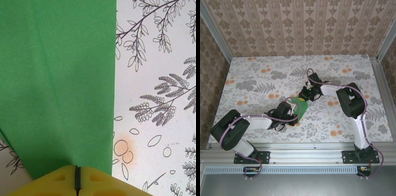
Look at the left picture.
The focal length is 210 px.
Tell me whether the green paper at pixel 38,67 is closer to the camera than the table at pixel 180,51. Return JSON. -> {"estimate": true}
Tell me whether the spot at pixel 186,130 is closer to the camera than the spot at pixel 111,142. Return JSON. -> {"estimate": false}
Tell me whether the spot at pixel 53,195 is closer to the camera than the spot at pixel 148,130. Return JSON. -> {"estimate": true}
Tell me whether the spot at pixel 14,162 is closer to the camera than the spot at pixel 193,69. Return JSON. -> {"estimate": true}
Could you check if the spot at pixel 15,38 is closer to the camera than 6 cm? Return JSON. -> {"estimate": false}
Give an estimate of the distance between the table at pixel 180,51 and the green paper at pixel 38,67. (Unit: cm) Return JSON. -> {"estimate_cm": 9.6}
